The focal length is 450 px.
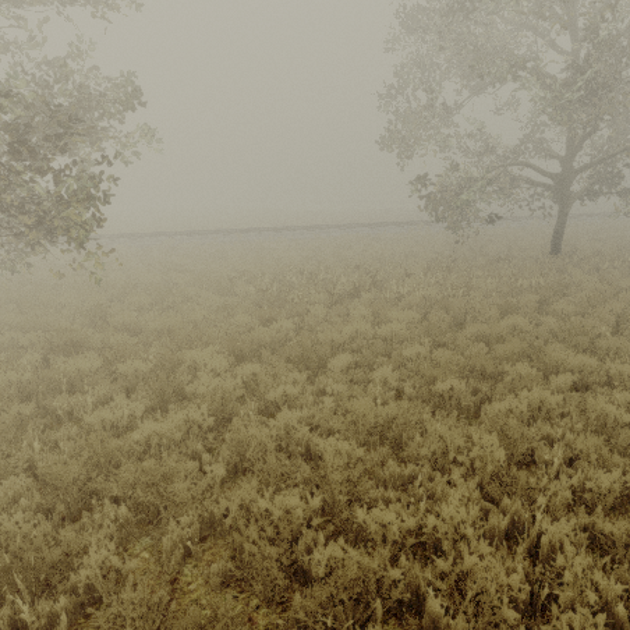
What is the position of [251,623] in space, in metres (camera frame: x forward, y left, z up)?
(3.84, 0.51, -2.57)

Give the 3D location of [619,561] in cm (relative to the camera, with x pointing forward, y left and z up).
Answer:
(399, -287, -231)

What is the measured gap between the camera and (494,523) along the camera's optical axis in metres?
4.26

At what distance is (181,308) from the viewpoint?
12385mm

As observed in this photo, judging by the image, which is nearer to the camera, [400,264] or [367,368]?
[367,368]

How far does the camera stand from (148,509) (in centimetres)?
515

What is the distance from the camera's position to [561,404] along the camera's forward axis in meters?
6.34

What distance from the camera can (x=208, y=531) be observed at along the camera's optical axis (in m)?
4.86

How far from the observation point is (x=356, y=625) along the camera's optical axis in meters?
3.37

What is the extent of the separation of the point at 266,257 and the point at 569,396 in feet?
49.1

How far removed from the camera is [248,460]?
6103mm

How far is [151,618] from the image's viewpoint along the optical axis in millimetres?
3627

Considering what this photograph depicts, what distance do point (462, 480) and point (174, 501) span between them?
311 cm

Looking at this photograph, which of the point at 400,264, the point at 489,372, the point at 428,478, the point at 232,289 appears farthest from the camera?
the point at 400,264

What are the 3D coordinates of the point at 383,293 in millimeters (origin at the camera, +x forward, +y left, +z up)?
(12397, -1980, 621)

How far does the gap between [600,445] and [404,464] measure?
2373 mm

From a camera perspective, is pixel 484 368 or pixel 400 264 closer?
pixel 484 368

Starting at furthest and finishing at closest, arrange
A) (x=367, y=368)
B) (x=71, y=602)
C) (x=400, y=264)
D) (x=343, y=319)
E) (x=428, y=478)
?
(x=400, y=264) → (x=343, y=319) → (x=367, y=368) → (x=428, y=478) → (x=71, y=602)

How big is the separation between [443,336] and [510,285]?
5559 millimetres

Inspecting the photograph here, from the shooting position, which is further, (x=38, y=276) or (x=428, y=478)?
(x=38, y=276)

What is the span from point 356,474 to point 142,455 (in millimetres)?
2785

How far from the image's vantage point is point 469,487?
187 inches
